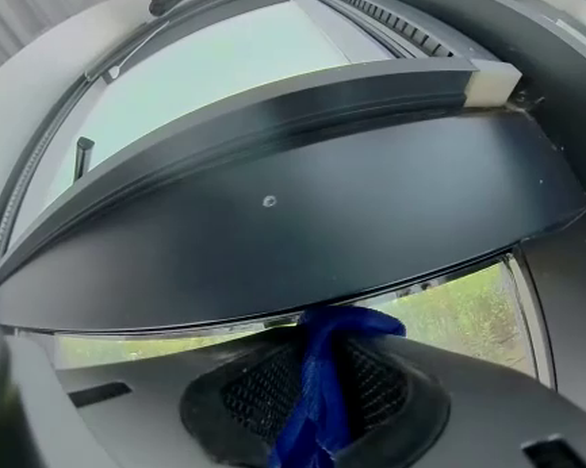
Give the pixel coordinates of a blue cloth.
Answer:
[310, 428]

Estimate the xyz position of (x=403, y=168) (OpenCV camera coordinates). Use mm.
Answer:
(53, -32, 86)

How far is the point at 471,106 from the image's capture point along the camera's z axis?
0.08m

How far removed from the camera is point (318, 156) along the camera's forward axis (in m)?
0.09

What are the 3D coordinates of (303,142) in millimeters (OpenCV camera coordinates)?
(5, -46, 97)

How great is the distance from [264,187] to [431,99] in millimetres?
98

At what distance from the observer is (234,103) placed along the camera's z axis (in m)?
0.09

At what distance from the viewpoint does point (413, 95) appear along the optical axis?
78mm

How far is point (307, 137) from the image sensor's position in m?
0.10

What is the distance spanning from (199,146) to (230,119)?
2.2 centimetres

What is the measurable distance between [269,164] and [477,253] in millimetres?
139

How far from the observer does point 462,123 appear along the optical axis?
77 mm

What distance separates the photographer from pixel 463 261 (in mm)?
102

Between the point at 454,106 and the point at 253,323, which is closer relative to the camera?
the point at 454,106

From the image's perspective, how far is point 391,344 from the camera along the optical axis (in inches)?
2.97

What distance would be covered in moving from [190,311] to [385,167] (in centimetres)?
14.0

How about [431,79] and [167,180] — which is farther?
[167,180]
